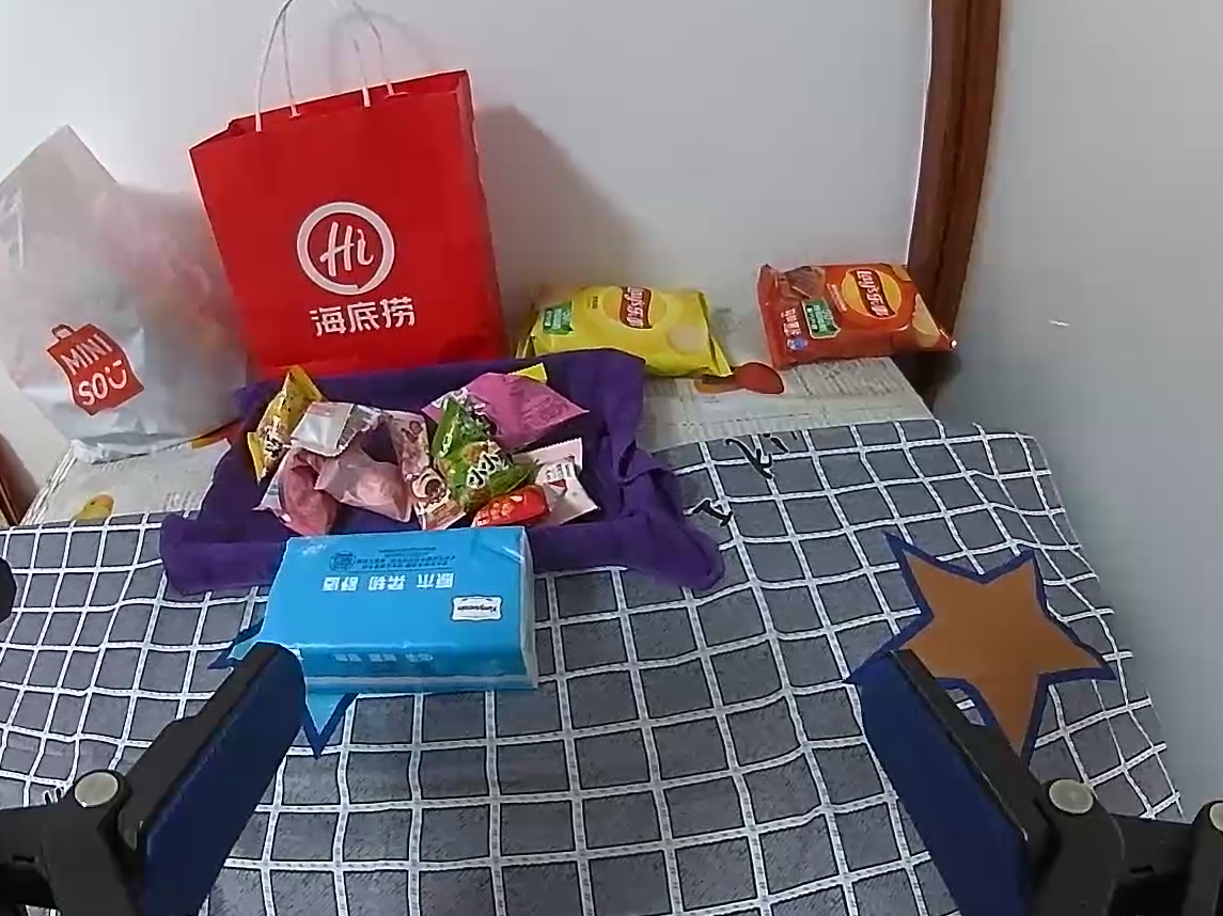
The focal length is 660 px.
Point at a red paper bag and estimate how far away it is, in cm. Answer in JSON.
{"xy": [358, 229], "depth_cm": 48.7}
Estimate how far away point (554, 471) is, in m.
0.465
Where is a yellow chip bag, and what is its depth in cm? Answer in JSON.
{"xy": [625, 325], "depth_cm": 59.7}
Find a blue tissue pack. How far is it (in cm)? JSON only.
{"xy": [411, 618], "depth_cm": 34.2}
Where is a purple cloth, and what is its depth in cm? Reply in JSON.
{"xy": [625, 399], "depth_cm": 51.0}
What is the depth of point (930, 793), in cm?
8.0
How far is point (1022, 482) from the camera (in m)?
0.479
